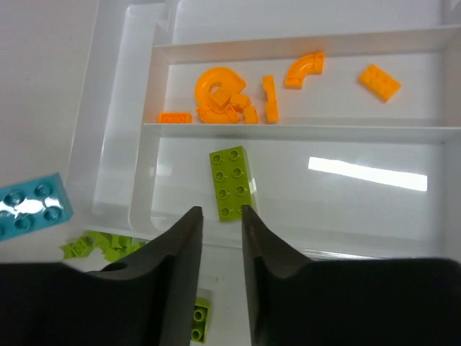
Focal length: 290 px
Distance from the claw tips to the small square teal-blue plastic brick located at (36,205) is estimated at 11.8cm.
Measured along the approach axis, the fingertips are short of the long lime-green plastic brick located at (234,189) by 6.8cm.
